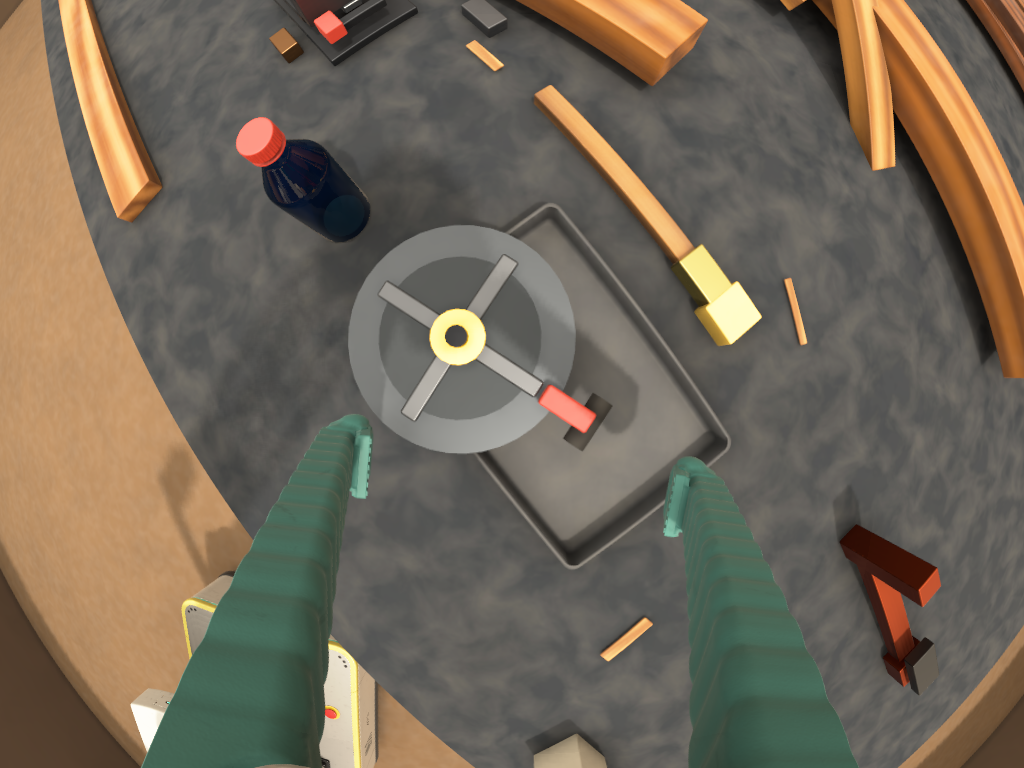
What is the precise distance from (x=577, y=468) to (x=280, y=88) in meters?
0.502

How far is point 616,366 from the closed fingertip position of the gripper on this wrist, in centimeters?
15.3

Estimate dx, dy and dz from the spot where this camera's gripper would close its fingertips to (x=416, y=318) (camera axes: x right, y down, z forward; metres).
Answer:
(-0.075, -0.105, 0.039)

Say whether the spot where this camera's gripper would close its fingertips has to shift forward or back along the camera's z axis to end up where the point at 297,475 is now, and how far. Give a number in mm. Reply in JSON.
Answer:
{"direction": "back", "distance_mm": 130}

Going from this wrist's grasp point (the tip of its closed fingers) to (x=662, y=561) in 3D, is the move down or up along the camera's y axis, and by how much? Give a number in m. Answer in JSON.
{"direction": "down", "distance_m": 0.112}

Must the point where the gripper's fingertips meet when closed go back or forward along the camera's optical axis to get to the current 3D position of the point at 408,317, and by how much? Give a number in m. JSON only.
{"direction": "forward", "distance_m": 0.041}

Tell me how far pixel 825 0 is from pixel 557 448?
0.613 m

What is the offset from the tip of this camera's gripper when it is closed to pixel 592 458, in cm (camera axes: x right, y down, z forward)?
(6.5, 0.8, 10.8)

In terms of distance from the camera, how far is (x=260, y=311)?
0.407m

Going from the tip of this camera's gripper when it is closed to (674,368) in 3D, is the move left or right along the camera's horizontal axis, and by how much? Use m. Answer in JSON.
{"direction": "right", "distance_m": 0.132}

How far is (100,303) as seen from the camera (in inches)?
46.87

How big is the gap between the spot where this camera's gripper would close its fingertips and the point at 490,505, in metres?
0.127

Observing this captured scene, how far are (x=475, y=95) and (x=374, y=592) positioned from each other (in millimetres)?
494

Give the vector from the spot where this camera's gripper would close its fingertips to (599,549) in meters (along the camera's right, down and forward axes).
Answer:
(0.069, 0.082, 0.079)

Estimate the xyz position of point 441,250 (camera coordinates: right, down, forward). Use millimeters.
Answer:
(-52, -99, 338)

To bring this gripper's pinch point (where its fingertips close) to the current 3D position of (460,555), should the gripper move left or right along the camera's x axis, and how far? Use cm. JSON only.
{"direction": "left", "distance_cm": 5.3}

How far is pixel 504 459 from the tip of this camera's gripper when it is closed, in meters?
0.109

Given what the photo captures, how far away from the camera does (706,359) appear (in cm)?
40.6

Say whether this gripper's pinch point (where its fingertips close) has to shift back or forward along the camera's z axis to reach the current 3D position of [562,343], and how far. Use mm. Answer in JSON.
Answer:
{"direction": "forward", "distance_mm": 42}

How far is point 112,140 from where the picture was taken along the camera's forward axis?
0.374m
